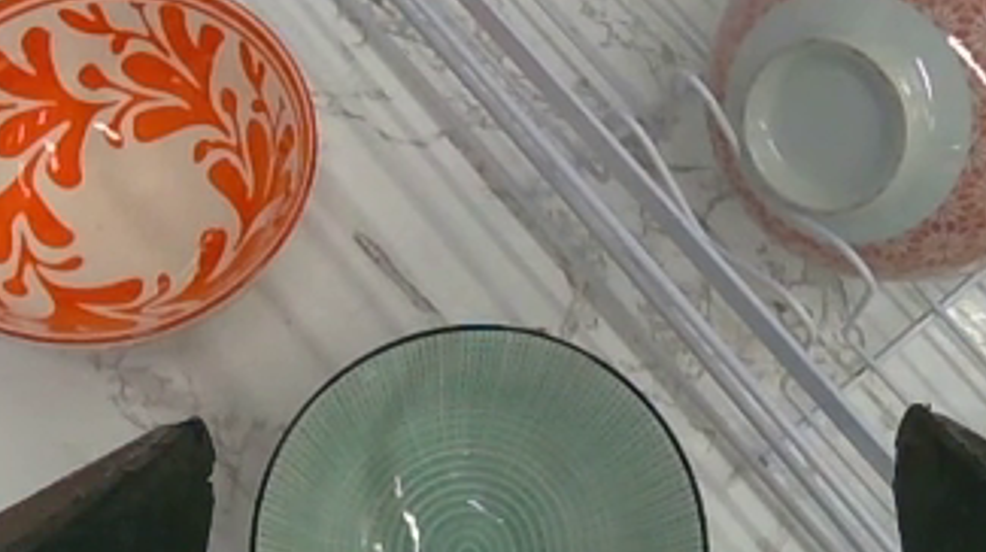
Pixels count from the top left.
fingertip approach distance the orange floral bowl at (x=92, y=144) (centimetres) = 18.4
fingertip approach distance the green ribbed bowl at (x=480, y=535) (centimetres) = 8.2
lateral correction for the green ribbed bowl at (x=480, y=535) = left
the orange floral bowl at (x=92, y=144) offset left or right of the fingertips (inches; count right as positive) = -5.5
